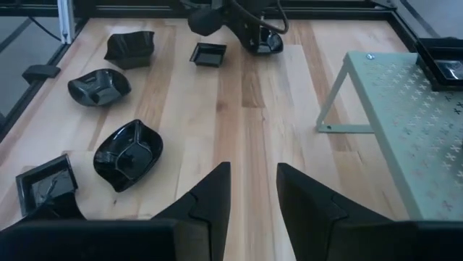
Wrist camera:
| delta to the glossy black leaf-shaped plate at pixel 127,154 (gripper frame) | Left: 15.8 cm, down: 8.9 cm and forward: 20.3 cm. |
